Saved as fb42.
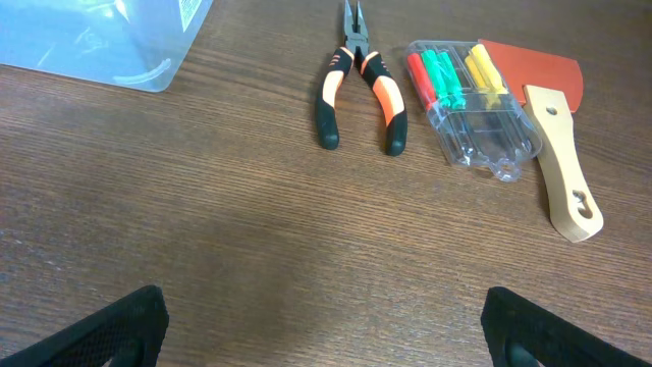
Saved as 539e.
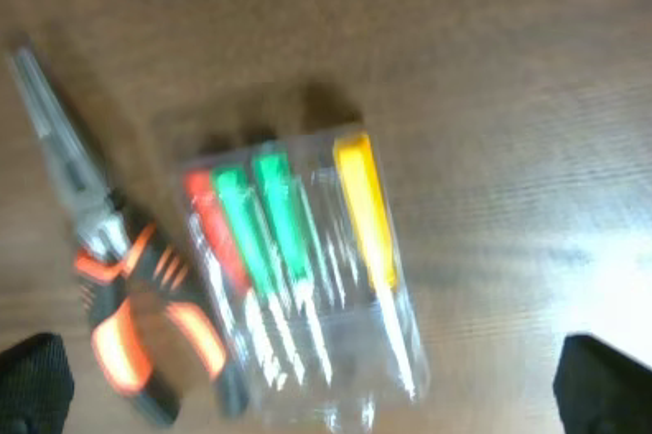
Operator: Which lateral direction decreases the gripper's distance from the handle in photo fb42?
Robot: right
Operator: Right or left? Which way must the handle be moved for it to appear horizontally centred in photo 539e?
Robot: right
